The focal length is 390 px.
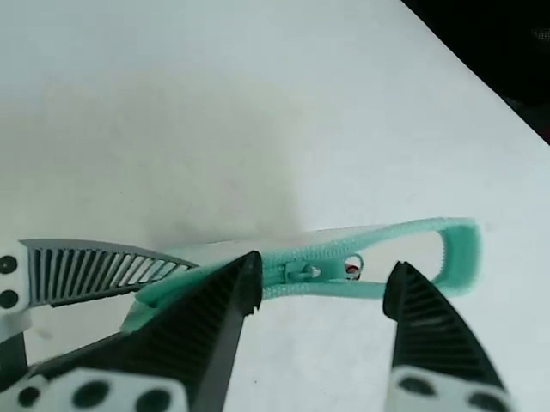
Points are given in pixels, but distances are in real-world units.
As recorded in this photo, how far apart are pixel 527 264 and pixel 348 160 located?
19.0cm

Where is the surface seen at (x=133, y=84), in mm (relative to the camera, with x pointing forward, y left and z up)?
(307, 118, 96)

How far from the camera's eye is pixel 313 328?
31.1 cm

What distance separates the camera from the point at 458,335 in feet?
0.32

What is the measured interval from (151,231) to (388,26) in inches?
10.76

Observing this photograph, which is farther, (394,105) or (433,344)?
(394,105)

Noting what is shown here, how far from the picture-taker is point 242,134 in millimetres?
317

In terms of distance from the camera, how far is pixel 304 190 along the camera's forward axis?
32.2 centimetres

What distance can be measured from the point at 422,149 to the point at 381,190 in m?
0.06

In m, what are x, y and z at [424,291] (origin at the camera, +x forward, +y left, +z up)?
(0.115, -0.042, -0.025)

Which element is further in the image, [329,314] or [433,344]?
[329,314]

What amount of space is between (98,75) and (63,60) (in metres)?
0.03

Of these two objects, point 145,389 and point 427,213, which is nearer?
point 145,389

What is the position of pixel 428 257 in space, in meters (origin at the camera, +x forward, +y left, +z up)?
(0.332, -0.124, -0.044)

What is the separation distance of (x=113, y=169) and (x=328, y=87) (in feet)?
0.62

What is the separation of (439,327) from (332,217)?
226mm

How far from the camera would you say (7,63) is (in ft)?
0.96

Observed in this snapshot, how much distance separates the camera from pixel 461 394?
3.00 inches

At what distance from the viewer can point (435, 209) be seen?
0.34 metres

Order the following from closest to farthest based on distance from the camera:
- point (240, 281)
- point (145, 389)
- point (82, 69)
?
point (145, 389)
point (240, 281)
point (82, 69)

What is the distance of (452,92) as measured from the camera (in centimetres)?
35.5

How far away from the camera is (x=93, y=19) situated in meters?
0.31

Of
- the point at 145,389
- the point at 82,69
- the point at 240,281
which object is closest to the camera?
the point at 145,389
